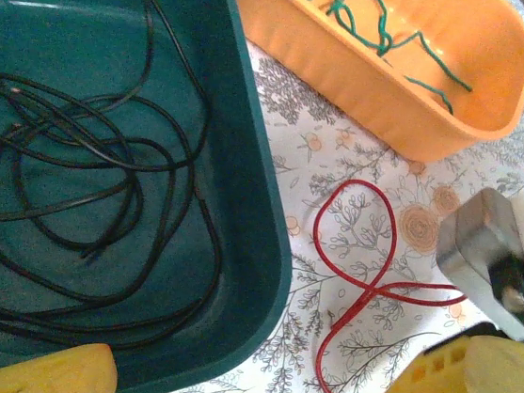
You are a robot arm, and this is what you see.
Question: To bring the shallow orange plastic tray at (480, 36) to the middle of the view, should the image content be dragged right or left?
1. right 2. left
Answer: 2. left

Question: To blur out the part of the teal plastic tray at (81, 46) for privacy, which half of the image can stay sharp, right or left?
1. right 2. left
Answer: 1. right

